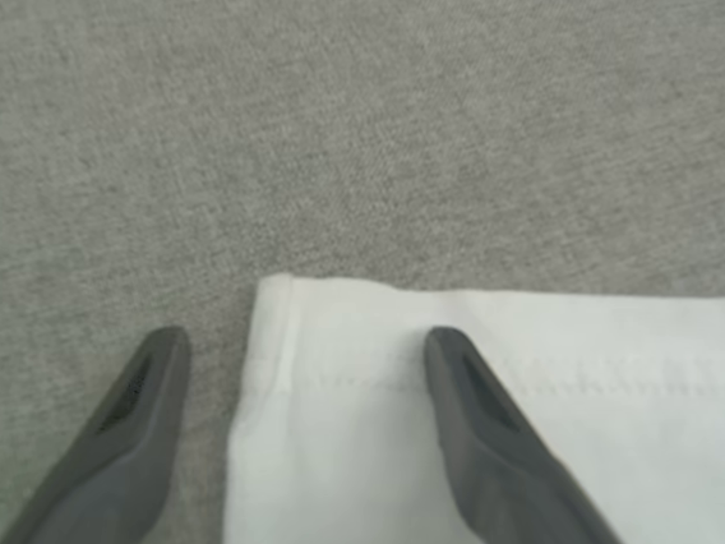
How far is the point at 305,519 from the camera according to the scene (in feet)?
0.285

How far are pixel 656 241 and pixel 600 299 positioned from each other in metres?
0.018

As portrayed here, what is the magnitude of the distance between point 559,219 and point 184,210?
0.224ft

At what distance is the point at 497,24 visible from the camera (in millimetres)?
139

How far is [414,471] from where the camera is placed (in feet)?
0.305

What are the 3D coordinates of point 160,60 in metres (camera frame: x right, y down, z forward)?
(-0.040, -0.042, 0.124)

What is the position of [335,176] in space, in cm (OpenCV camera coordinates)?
(-0.5, -1.8, 11.6)

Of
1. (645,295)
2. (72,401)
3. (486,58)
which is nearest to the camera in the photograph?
(72,401)

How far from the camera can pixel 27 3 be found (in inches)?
5.05

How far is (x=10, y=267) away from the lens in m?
0.101

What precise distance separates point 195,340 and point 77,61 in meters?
0.064

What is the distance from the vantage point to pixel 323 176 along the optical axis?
11.5cm

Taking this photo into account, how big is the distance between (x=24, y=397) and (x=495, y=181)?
0.293ft

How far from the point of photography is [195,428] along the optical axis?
95mm

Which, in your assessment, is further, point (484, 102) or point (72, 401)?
point (484, 102)

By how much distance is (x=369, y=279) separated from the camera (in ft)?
0.355

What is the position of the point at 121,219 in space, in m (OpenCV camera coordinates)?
(-0.042, -0.009, 0.107)

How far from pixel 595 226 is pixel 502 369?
3.5 cm

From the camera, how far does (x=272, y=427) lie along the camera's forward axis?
0.304ft

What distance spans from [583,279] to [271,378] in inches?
2.28

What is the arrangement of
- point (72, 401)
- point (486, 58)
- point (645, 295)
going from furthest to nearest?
point (486, 58) → point (645, 295) → point (72, 401)

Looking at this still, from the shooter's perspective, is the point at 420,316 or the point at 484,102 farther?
the point at 484,102

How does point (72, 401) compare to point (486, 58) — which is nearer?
point (72, 401)
